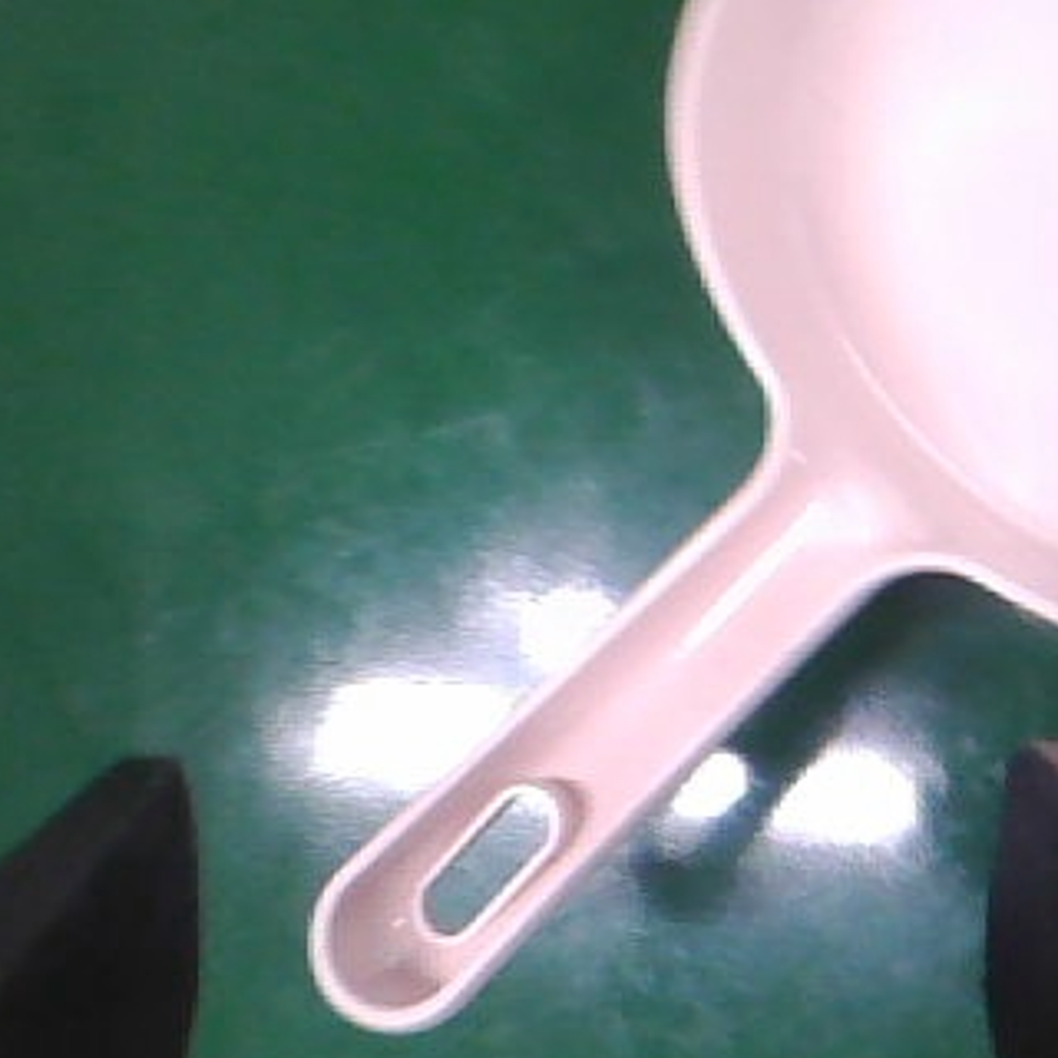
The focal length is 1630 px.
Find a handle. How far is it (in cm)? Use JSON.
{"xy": [798, 543], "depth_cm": 28.5}
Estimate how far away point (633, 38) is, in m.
0.394
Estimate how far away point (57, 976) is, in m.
0.087
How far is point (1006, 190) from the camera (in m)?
0.357
